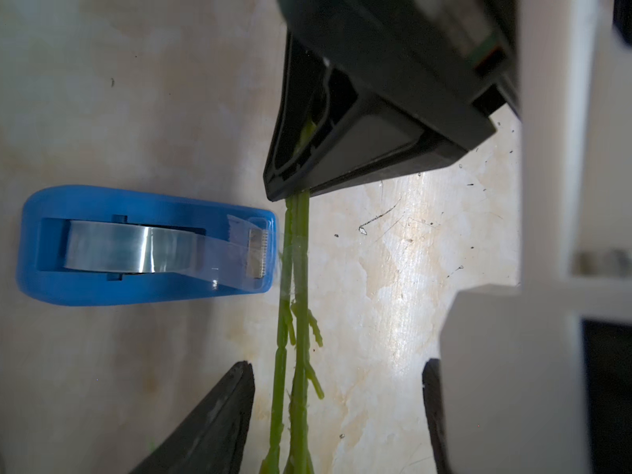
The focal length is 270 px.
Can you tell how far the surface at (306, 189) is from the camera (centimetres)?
11.3 cm
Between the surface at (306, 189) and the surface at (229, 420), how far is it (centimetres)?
8.1 cm
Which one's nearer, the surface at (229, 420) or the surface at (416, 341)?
the surface at (229, 420)
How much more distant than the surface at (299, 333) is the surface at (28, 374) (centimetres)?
6.0 cm
